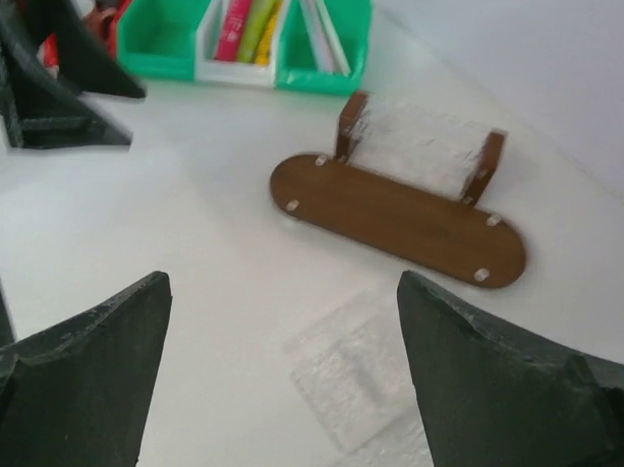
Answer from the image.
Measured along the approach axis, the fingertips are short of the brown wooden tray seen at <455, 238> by 21.8 centimeters.
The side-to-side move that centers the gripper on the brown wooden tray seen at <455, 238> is 18.6 centimeters right.
